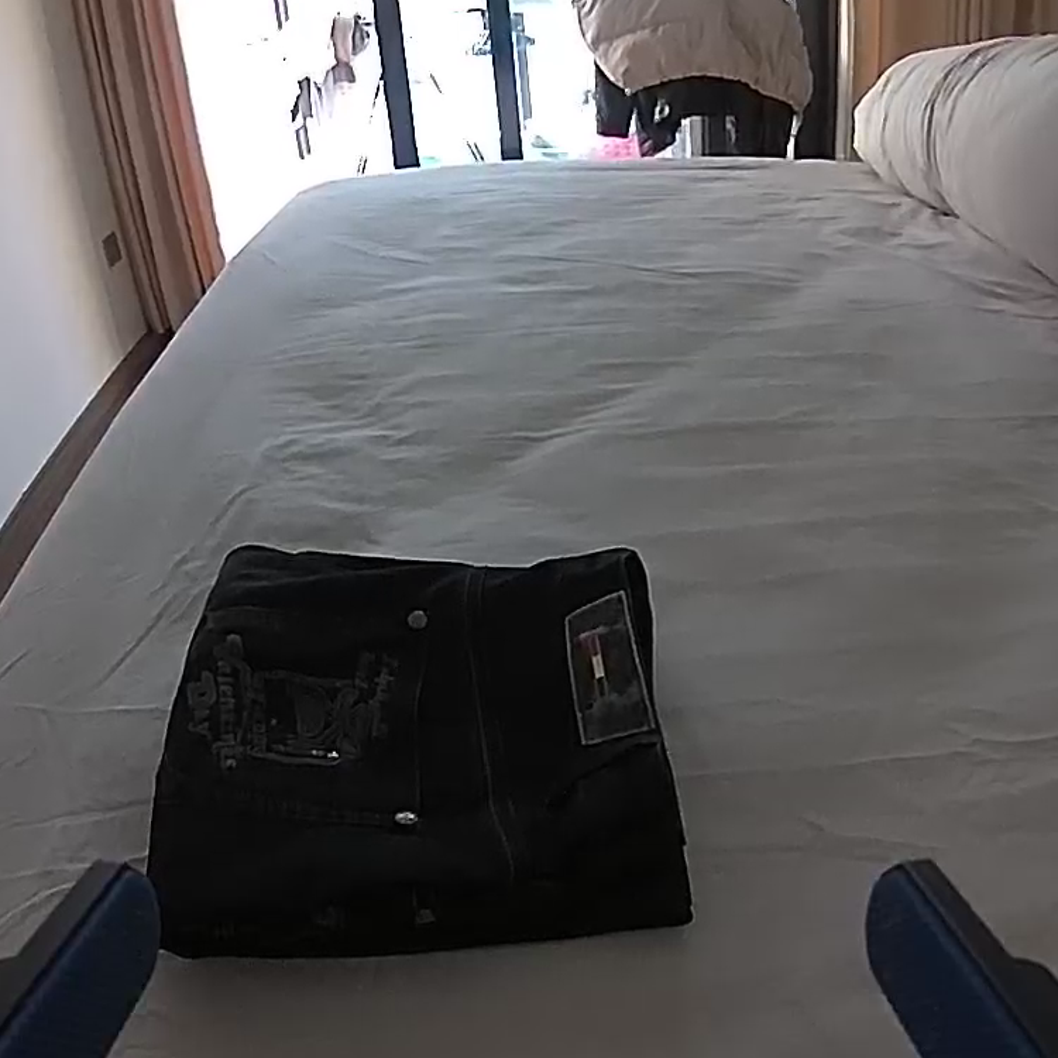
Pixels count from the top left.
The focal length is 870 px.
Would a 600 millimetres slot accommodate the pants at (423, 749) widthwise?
yes
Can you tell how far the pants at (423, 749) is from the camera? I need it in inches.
17.2 inches
